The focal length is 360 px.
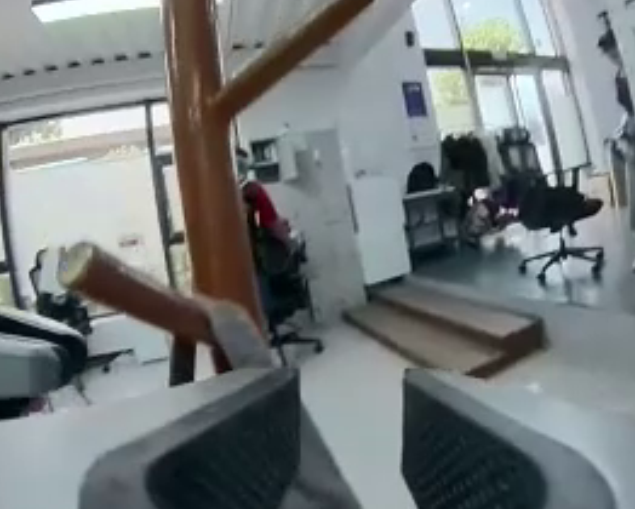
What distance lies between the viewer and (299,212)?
10.829 feet

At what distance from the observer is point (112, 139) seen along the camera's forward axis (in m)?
3.403

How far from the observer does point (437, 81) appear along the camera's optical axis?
388.3 centimetres

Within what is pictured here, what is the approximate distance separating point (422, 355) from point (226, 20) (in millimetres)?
3114

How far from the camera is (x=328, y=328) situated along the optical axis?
3300 mm

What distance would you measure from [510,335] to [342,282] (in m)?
1.722

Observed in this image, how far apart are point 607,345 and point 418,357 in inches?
43.44

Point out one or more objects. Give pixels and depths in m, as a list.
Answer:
- peg [132,294]: 0.118 m

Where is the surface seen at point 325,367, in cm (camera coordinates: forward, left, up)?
(256.6, -5.2, -78.9)

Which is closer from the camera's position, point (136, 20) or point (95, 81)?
point (136, 20)

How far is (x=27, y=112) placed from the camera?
305.2 cm

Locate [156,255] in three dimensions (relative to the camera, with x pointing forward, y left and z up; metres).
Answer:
(3.608, 1.619, -0.041)

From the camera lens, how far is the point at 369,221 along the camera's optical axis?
3360 millimetres

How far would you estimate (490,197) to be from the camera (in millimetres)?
3926

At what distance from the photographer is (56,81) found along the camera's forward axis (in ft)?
9.807

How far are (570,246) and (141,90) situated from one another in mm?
4202

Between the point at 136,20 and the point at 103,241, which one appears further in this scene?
the point at 103,241

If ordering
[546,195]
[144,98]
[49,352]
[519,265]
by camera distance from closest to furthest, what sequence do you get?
[49,352], [546,195], [519,265], [144,98]
